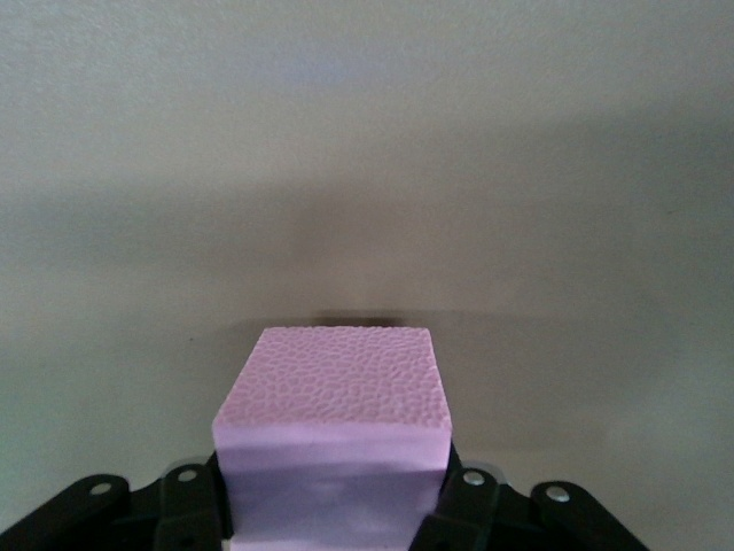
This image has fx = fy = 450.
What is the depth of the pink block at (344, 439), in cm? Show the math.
True span ≈ 5.8 cm
Edges: (215, 439), (450, 439)
Span in pixels = 450 − 215 = 235 px
Depth = focal length × true span / span in pixels = 450 × 5.8 / 235 = 11.1 cm
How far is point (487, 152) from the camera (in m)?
0.153
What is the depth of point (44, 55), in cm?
14.2
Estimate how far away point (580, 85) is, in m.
0.144
